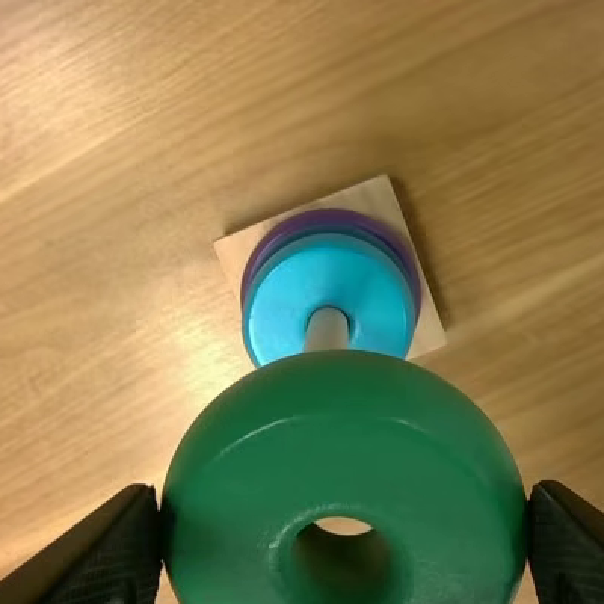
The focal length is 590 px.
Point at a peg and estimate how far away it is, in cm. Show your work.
Position in the image: (325, 332)
Opposite edges: (307, 329), (348, 329)
Apparent size = 348 - 307 = 41 px
True size ≈ 1.3 cm
Depth = focal length * true size / apparent size = 590 * 1.3 / 41 = 18.7 cm
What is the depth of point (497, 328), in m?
0.294
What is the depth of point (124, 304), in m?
0.292
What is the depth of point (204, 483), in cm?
8.6
